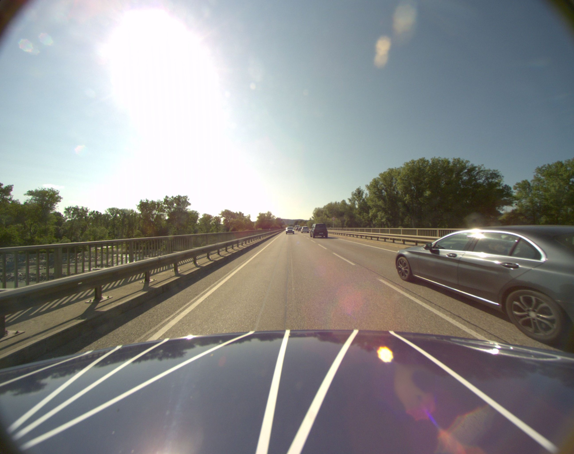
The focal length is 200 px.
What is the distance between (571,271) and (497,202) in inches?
3803

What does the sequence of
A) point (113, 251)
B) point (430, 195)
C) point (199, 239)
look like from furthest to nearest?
point (430, 195) > point (199, 239) > point (113, 251)

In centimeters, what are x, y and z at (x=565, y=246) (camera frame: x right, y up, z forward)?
(325, -20, 236)

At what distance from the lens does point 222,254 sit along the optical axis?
11408 millimetres

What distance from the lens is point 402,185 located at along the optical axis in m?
76.5

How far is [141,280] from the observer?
4.77 meters

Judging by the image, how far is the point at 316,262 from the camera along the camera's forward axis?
9.08 m

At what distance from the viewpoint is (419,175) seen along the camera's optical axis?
7743 centimetres

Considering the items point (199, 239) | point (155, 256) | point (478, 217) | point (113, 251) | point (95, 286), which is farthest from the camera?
point (478, 217)

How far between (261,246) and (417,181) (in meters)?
83.8

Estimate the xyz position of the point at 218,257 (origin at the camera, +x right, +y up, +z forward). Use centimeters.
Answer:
(-357, -143, 1030)

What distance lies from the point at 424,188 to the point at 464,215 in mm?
16378

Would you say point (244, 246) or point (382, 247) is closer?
point (382, 247)

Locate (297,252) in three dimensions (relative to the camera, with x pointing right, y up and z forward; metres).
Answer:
(0.59, -1.46, 12.75)

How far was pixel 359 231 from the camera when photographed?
2502cm

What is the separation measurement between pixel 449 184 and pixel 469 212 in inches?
495

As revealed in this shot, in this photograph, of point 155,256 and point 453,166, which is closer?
point 155,256

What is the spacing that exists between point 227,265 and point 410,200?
282ft

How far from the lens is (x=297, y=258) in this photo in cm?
1043

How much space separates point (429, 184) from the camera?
75323 millimetres

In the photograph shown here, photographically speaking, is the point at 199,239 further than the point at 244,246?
No

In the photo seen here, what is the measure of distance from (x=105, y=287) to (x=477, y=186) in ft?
354

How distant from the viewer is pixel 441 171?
2942 inches
